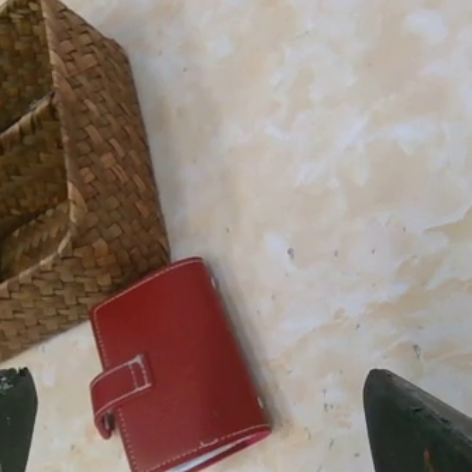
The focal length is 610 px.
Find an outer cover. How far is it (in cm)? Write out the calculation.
Position in the image: (174, 396)
Endpoints: (128, 288), (200, 467)
Size in the image = sqrt((200 - 128)^2 + (467 - 288)^2) = 193 px
Actual size ≈ 10.6 cm
Depth = focal length * actual size / size in the image = 610 * 10.6 / 193 = 33.5 cm
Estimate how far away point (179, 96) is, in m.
0.395
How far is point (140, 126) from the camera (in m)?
0.401
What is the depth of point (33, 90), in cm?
46.5
